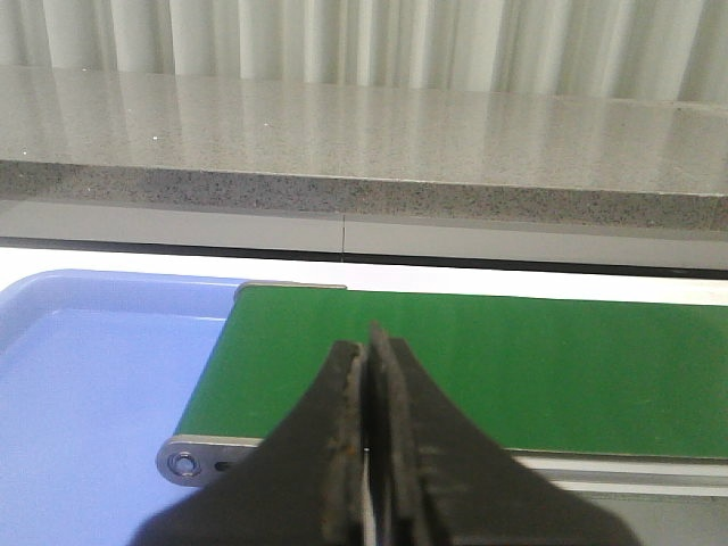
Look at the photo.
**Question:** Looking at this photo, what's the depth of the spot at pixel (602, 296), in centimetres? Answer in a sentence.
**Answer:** Measured from the camera, the spot at pixel (602, 296) is 55.1 centimetres away.

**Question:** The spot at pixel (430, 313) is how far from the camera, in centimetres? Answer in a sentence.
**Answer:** The camera sees the spot at pixel (430, 313) at a depth of 37.6 centimetres.

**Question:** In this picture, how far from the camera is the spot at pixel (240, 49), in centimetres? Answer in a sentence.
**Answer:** The distance between the lens and the spot at pixel (240, 49) is 101.6 centimetres.

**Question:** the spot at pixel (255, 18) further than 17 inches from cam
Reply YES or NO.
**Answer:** YES

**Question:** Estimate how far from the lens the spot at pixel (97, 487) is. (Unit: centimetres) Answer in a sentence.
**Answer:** The spot at pixel (97, 487) appears at a camera distance of 31.7 centimetres.

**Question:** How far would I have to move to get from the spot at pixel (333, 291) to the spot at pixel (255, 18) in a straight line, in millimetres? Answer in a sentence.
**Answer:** The 3D distance between the spot at pixel (333, 291) and the spot at pixel (255, 18) comes to 760 millimetres.

